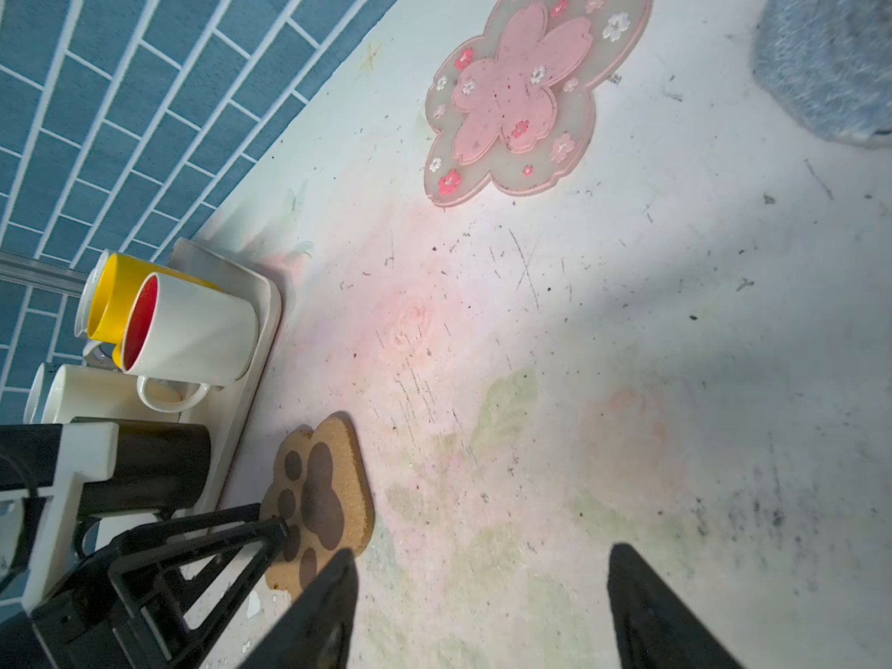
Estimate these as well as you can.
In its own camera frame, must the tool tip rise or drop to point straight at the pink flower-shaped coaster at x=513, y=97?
up
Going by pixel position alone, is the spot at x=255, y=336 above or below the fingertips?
above
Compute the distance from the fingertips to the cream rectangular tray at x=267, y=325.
approx. 32.7 cm
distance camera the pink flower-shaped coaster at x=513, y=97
approx. 23.7 cm
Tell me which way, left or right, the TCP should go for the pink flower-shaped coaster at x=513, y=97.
right
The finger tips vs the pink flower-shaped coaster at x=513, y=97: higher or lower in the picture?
lower
